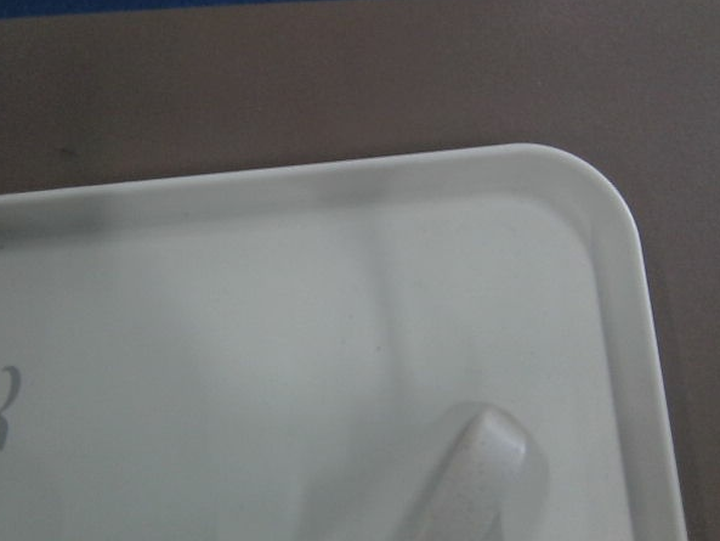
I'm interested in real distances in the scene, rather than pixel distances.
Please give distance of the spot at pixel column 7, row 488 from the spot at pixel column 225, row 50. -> around 146 mm
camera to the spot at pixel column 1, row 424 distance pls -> around 163 mm
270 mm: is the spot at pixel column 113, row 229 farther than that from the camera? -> no
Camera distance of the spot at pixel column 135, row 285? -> around 169 mm
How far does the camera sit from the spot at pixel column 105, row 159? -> around 174 mm
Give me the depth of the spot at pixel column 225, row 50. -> around 179 mm
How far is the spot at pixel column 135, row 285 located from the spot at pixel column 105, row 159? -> around 40 mm
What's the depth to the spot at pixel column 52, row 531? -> around 160 mm
